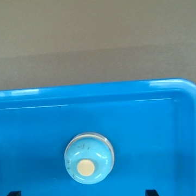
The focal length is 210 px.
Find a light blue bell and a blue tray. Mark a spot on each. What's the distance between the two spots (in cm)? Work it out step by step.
Light blue bell: at (89, 158), depth ≈ 24.0 cm
Blue tray: at (69, 90), depth ≈ 23.7 cm
Difference in the image plane ≈ 8.0 cm
Depth difference = 24.0 − 23.7 = 0.3 cm
Straight-line distance = √(difference in the image plane² + depth difference²) = √(8.0² + 0.3²) = 8.0 cm
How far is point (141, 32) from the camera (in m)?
0.253
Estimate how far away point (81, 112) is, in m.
0.272
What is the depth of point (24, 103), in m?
0.272
